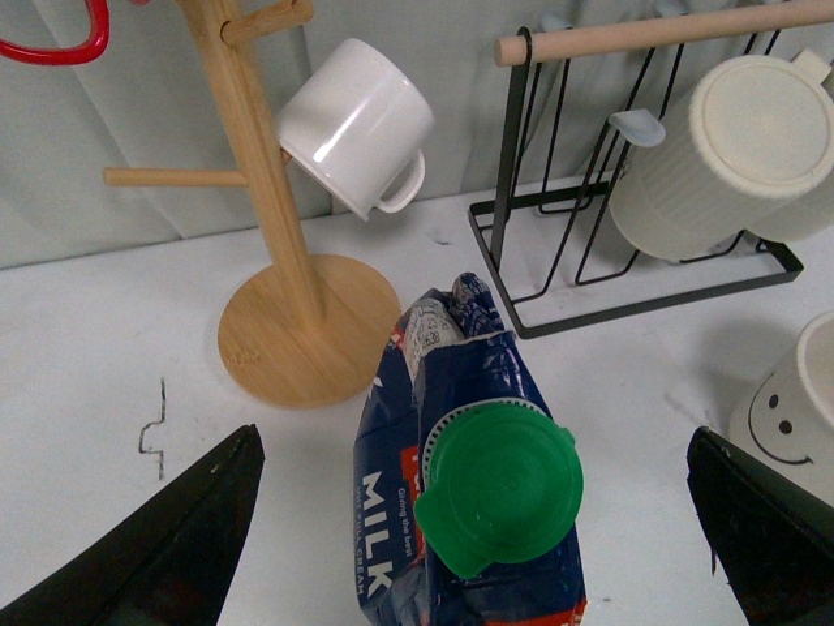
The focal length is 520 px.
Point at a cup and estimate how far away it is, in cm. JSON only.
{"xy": [355, 127], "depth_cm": 25.0}
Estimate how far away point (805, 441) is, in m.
0.249
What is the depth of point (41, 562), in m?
0.284
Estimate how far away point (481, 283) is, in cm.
13.5
